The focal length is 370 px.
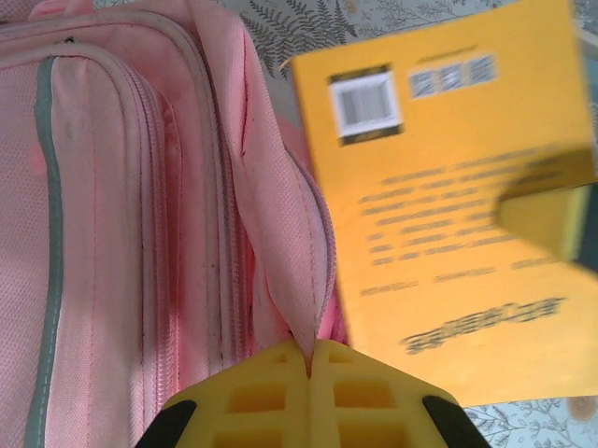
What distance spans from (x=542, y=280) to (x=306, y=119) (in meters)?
0.15

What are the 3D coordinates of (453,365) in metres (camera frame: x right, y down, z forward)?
(0.084, 0.078, 0.200)

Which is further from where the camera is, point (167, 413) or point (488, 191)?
point (488, 191)

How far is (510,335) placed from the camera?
0.20 m

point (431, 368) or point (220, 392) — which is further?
point (431, 368)

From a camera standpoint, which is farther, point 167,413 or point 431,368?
point 431,368

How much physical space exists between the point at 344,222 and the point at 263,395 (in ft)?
0.45

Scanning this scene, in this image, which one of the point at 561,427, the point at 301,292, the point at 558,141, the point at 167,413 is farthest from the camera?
the point at 561,427

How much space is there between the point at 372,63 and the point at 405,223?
0.288 feet

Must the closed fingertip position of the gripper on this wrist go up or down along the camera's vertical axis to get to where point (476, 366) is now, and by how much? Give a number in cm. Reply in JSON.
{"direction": "down", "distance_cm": 4.4}

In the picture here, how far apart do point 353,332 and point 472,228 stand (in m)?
0.09

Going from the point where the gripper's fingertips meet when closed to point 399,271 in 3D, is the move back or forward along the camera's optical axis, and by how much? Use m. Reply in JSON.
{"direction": "forward", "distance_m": 0.106}

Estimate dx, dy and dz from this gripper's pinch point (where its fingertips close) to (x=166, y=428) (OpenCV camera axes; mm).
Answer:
(-23, -2, -37)

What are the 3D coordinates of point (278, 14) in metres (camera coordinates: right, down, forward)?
(-0.025, -0.222, 0.381)

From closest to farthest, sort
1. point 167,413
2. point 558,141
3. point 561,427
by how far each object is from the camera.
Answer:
1. point 167,413
2. point 558,141
3. point 561,427

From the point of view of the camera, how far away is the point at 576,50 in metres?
0.18

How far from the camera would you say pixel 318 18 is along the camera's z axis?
1.283ft

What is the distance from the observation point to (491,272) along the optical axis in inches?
7.67

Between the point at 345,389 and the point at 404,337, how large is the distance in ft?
0.47

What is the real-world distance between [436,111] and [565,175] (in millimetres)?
75

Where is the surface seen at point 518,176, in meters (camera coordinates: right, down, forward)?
(0.114, -0.025, 0.191)

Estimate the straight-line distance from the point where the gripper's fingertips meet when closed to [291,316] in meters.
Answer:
0.01

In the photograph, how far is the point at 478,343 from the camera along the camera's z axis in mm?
198

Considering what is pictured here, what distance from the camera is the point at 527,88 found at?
188 mm

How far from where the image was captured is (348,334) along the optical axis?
205mm

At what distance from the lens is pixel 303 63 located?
198mm

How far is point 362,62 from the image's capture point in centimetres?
19.5
